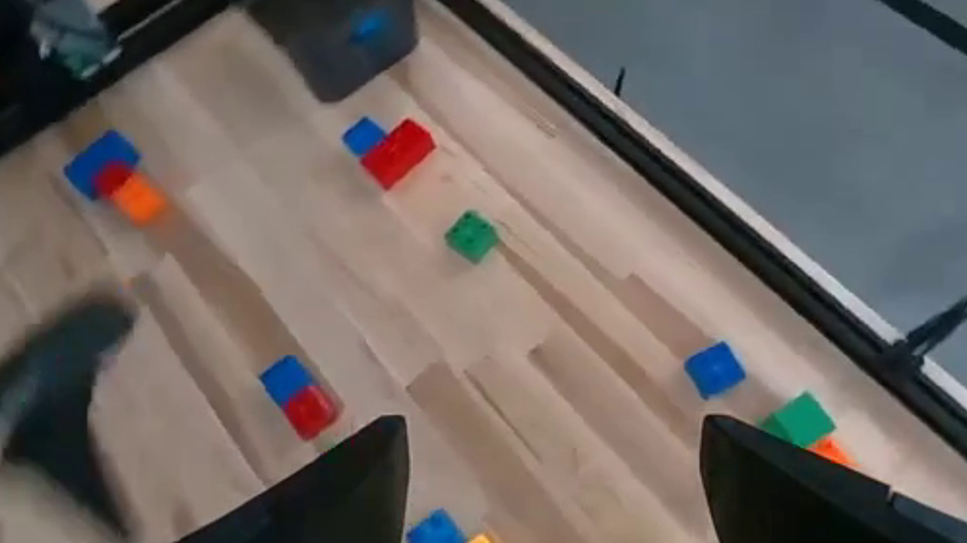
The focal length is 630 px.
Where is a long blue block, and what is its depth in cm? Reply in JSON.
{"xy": [109, 150], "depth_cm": 59.6}
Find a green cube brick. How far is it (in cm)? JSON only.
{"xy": [471, 237], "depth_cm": 52.6}
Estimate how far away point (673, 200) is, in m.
0.539
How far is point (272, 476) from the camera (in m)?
0.494
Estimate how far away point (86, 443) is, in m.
0.261
